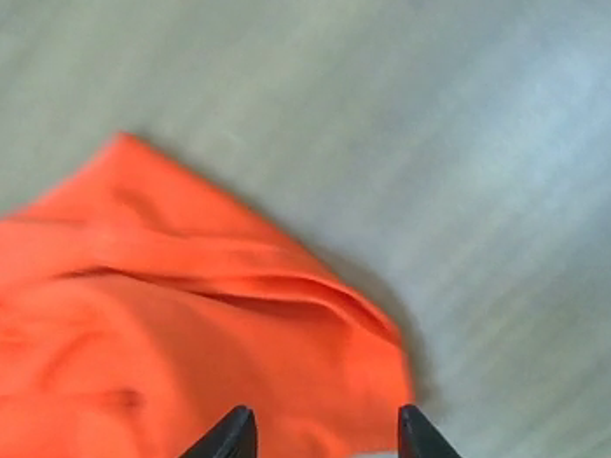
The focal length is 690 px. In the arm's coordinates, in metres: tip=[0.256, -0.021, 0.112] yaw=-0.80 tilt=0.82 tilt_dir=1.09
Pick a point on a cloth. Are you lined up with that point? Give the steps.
Cloth: at (9, 373)
Where the gripper would land if lowered straight down: (420, 360)
Error right in the picture ≈ -0.153 m
Error up in the picture ≈ -0.007 m
Picture right, in the arm's axes = (cos(yaw), sin(yaw)) = (cos(-0.80), sin(-0.80)) = (0.697, -0.717)
Picture up, in the arm's axes = (-sin(yaw), cos(yaw)) = (0.717, 0.697)
Move = error right * picture right + error up * picture up = -0.153 * (0.697, -0.717) + (-0.007) * (0.717, 0.697) = (-0.112, 0.105) m
Target = tip + move = (0.256, -0.021) + (-0.112, 0.105) = (0.144, 0.084) m
Distance to move = sqrt((-0.112)^2 + 0.105^2) = 0.154 m
Lined up (within 0.02 m)? 0.154 >= 0.02, so no
